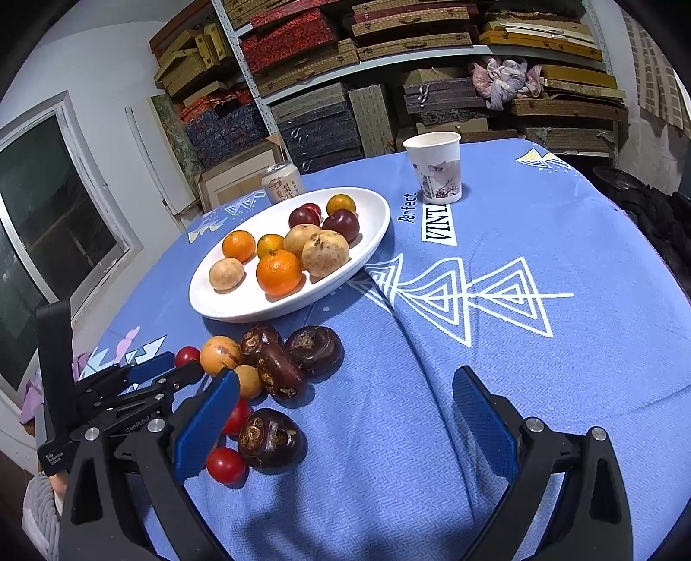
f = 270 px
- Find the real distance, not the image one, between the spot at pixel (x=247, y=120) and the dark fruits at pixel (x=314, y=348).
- 155.3 cm
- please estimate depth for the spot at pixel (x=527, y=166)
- 32.3 cm
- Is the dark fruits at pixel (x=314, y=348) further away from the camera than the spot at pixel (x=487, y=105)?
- no
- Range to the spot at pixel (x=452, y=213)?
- 29.3 cm
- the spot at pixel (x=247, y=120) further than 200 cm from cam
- no
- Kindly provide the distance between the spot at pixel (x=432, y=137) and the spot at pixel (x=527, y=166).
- 18.1 cm
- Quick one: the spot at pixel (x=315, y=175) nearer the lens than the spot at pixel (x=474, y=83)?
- yes
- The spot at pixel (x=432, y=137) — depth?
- 30.1 cm
